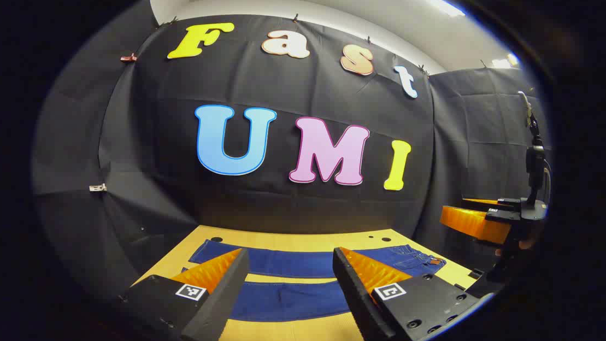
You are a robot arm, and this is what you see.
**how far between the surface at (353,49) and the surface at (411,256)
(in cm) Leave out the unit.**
119.4

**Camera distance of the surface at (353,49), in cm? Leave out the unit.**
71.2

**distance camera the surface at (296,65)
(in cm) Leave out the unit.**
65.6

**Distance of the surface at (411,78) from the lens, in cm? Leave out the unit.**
78.5

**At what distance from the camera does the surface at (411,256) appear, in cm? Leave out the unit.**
56.6

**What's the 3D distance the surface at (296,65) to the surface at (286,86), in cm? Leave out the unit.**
13.5

